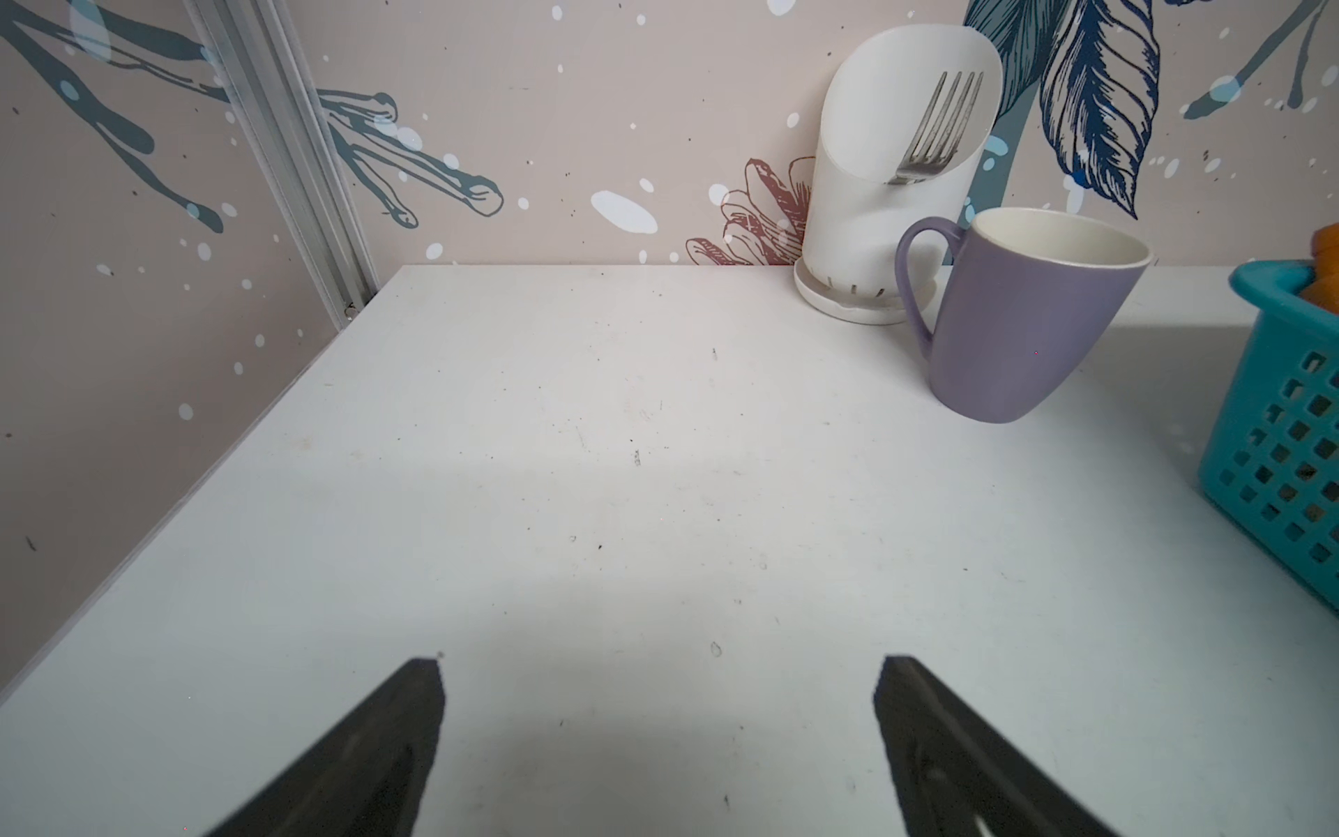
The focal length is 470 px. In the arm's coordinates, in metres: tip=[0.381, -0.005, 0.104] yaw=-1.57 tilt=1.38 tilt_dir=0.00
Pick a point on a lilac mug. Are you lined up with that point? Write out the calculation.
Lilac mug: at (1048, 268)
Going straight down, the gripper lands at: (661, 817)
Offset right in the image ~ 0.190 m
Offset up in the image ~ 0.178 m
Image right, in the arm's axes = (cos(yaw), sin(yaw)) = (cos(-1.57), sin(-1.57)) = (0.001, -1.000)
Image up, in the arm's axes = (-sin(yaw), cos(yaw)) = (1.000, 0.001)
Move = offset right * image right + offset up * image up = 0.190 * (0.001, -1.000) + 0.178 * (1.000, 0.001) = (0.178, -0.190) m
New position = tip + move = (0.381, -0.005) + (0.178, -0.190) = (0.559, -0.195) m
Distance to move = sqrt(0.178**2 + (-0.190)**2) = 0.260 m
Lined up (within 0.02 m)? 0.260 >= 0.02, so no
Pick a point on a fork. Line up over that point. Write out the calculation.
Fork: at (932, 149)
Going straight down, the gripper lands at: (661, 817)
Offset right in the image ~ 0.152 m
Offset up in the image ~ 0.250 m
Image right, in the arm's axes = (cos(yaw), sin(yaw)) = (cos(-1.57), sin(-1.57)) = (0.001, -1.000)
Image up, in the arm's axes = (-sin(yaw), cos(yaw)) = (1.000, 0.001)
Move = offset right * image right + offset up * image up = 0.152 * (0.001, -1.000) + 0.250 * (1.000, 0.001) = (0.250, -0.152) m
New position = tip + move = (0.381, -0.005) + (0.250, -0.152) = (0.631, -0.157) m
Distance to move = sqrt(0.250**2 + (-0.152)**2) = 0.293 m
Lined up already (within 0.02 m)? 0.293 >= 0.02, so no
